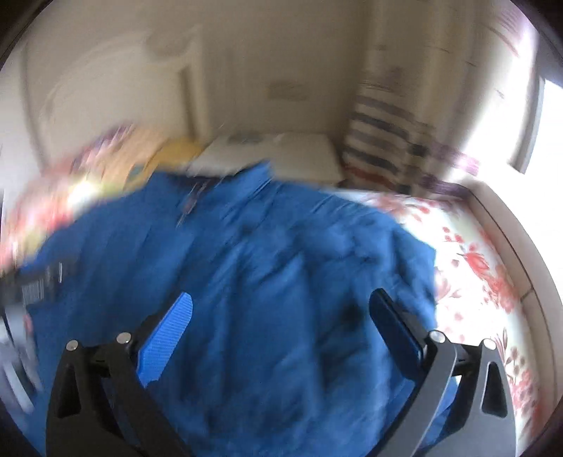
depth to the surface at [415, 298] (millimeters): 137
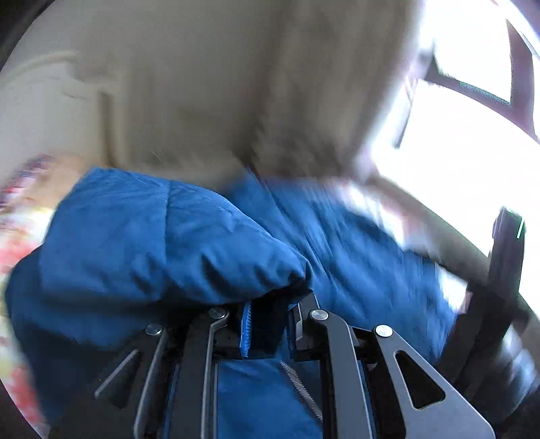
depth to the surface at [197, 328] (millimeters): 63
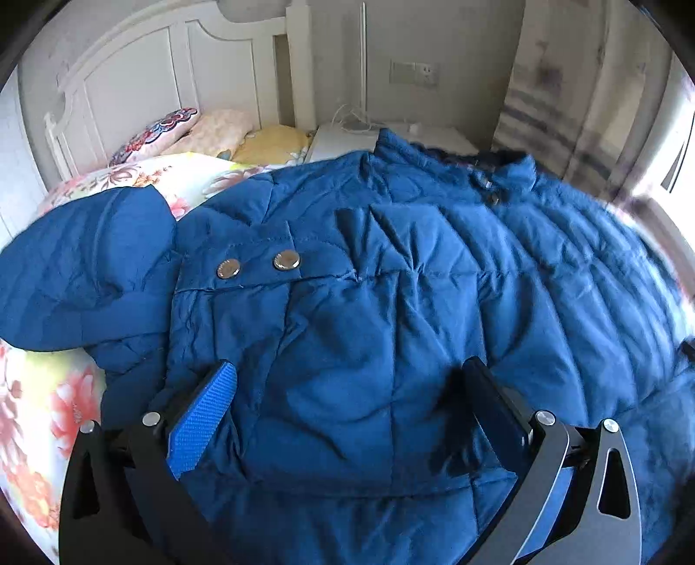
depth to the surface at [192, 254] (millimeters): 149
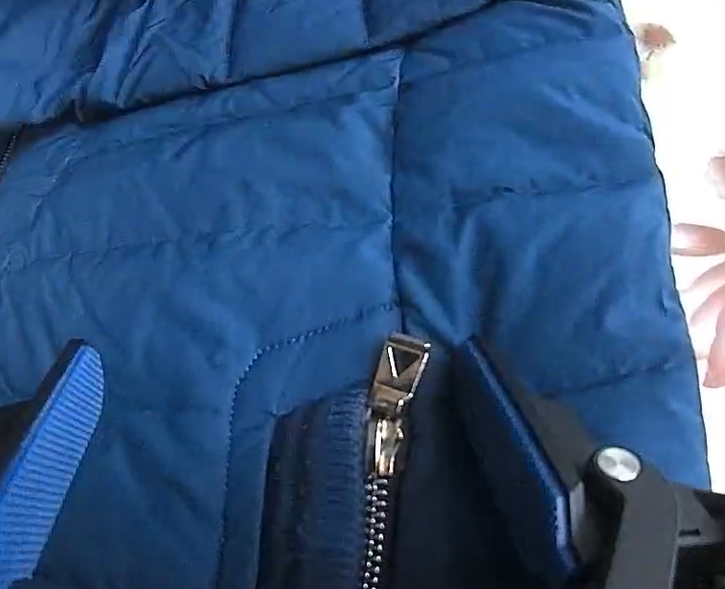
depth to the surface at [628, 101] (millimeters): 142
